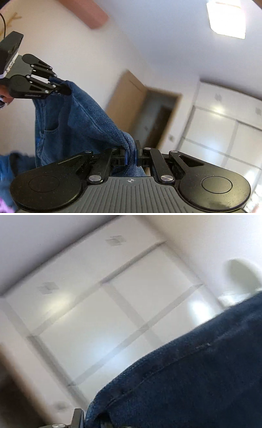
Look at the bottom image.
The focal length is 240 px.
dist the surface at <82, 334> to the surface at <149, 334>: 2.1 feet.
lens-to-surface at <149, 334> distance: 7.7 feet.
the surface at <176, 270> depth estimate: 8.6 feet.
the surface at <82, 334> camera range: 7.3 feet.
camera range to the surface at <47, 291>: 7.6 feet.
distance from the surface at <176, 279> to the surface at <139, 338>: 2.6 feet.
